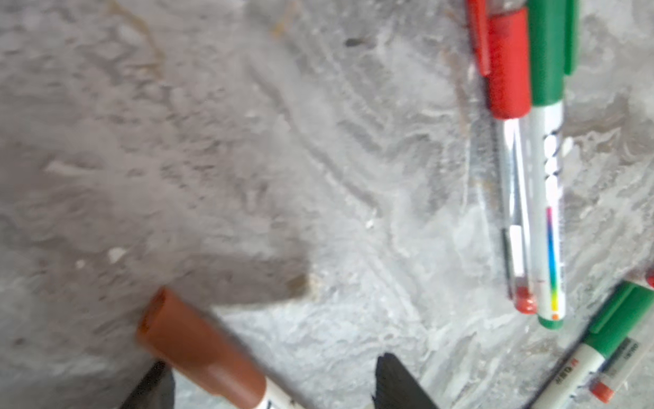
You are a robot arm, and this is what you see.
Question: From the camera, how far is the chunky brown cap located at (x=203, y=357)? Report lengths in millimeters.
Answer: 91 mm

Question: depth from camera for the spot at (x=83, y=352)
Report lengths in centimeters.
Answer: 8.2 cm

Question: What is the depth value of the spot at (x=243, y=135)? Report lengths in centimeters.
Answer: 8.4 cm

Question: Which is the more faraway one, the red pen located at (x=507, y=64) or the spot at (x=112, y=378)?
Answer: the red pen located at (x=507, y=64)

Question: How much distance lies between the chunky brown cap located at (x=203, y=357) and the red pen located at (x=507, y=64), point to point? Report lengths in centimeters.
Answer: 11.4 cm

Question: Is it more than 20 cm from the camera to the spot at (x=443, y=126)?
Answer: no

